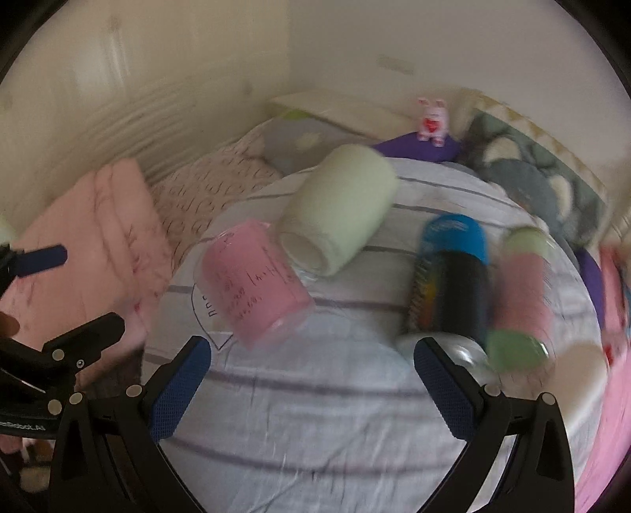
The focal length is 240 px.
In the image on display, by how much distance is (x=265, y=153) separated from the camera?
1055mm

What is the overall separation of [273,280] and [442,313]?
0.103 metres

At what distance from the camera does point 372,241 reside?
0.228m

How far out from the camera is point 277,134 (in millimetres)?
1014

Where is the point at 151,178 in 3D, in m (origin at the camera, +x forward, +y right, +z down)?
(1.375, -1.142, -0.649)

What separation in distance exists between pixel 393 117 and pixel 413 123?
0.374ft

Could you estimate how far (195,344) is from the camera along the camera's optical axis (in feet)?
0.314

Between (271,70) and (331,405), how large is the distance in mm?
2028

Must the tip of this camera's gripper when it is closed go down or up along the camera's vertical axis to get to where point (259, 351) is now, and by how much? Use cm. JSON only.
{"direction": "down", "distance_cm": 2.3}

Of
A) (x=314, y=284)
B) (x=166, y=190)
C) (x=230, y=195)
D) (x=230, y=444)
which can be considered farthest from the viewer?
(x=166, y=190)

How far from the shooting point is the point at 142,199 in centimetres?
69.6

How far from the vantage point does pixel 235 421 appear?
0.138m

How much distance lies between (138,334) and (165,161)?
4.707ft

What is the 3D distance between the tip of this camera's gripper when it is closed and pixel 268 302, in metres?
0.031

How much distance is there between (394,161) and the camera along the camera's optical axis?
318 millimetres

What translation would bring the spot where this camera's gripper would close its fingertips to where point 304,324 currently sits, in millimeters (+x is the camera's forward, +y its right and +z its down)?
(52, -7, 5)

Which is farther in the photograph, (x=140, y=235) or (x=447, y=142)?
(x=447, y=142)

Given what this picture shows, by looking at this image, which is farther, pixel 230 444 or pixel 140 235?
pixel 140 235

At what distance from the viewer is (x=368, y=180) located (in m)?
0.183

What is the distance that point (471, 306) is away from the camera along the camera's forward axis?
12.6cm

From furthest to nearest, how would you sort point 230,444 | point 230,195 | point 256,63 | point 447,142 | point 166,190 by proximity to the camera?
1. point 256,63
2. point 166,190
3. point 230,195
4. point 447,142
5. point 230,444

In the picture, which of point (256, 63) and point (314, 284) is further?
point (256, 63)

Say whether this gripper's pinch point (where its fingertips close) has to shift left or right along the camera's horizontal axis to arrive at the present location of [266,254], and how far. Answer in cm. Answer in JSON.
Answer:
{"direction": "left", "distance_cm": 2.9}

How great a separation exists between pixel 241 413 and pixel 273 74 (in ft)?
6.674

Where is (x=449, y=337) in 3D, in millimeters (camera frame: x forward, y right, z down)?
(119, 79, 39)

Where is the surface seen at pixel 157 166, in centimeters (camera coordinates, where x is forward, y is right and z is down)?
(135.0, -108.5, -72.6)

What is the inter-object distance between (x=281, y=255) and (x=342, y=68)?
1605 millimetres
